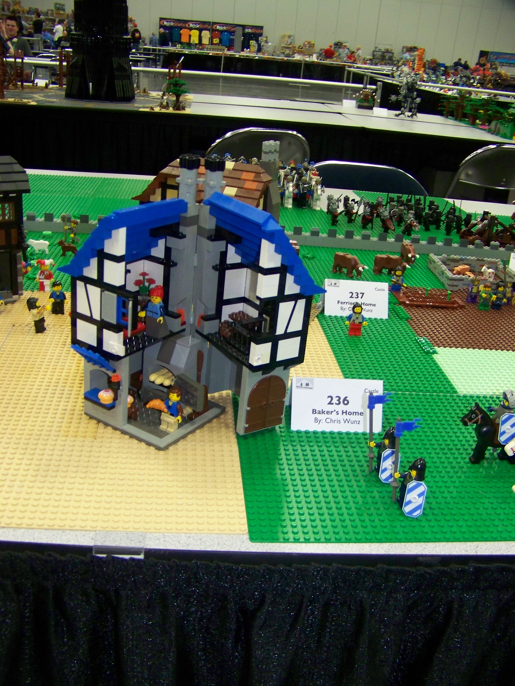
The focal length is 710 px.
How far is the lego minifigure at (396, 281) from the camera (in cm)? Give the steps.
Opposite edges: (398, 266), (396, 291)
Actual size ≈ 3.9 cm
Size in pixels = sqrt((398 - 396)^2 + (291 - 266)^2) = 25 px
Distance from the camera = focal length * actual size / size in pixels = 710 * 3.9 / 25 = 110.8 cm
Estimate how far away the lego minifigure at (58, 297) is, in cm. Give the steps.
Opposite edges: (57, 280), (57, 314)
Actual size ≈ 4.2 cm
Size in pixels = 314 - 280 = 34 px
Distance from the camera = focal length * actual size / size in pixels = 710 * 4.2 / 34 = 87.7 cm
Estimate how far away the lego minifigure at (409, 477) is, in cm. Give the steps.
Opposite edges: (426, 463), (397, 500)
Actual size ≈ 3.8 cm
Size in pixels = sqrt((426 - 397)^2 + (500 - 463)^2) = 47 px
Distance from the camera = focal length * actual size / size in pixels = 710 * 3.8 / 47 = 57.4 cm
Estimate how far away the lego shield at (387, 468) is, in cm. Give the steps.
Opposite edges: (387, 448), (385, 483)
Actual size ≈ 3.0 cm
Size in pixels = sqrt((387 - 385)^2 + (483 - 448)^2) = 35 px
Distance from the camera = focal length * actual size / size in pixels = 710 * 3.0 / 35 = 60.9 cm
